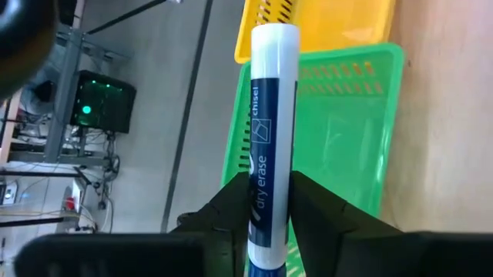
(1) If the two vertical halves of the frame changed places, would the part of the green bin at 338,131 be found to the left of the centre line?
Solution: yes
(2) If the camera had to face the green bin at 338,131 squarely, which way would it rotate, left or right?
Solution: right
